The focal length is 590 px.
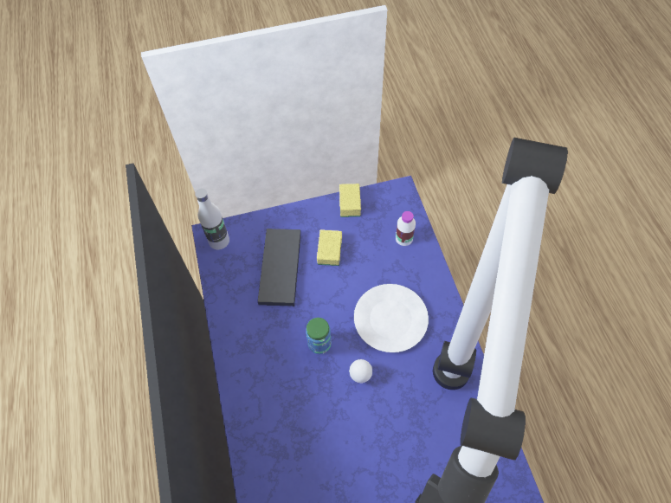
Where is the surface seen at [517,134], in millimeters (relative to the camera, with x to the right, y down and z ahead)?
(835, -537, 2703)

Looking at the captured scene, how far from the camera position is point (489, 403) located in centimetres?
82.0

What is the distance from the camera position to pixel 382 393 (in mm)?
1445

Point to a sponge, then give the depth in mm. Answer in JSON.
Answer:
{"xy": [350, 200], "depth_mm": 1686}

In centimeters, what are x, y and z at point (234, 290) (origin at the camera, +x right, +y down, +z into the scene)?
(-27.5, 10.6, 159.6)

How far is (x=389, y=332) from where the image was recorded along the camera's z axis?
1.520 m

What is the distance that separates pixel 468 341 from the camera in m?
1.254

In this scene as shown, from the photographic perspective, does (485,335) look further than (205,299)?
Yes

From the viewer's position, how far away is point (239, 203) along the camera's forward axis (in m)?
2.245

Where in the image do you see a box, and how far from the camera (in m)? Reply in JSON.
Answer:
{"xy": [280, 267], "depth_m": 1.602}

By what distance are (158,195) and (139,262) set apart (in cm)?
134.8

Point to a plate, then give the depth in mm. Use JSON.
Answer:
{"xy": [390, 318], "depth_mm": 1540}

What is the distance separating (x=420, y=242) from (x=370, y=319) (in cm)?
27.8

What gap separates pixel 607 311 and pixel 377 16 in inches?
55.83

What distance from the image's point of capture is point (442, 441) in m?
1.384

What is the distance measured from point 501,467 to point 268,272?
757 mm

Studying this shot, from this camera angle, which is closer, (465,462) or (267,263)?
(465,462)

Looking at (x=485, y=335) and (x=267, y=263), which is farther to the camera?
(x=485, y=335)

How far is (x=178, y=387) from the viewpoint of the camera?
4.421 feet

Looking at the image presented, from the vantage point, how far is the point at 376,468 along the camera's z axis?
53.44 inches
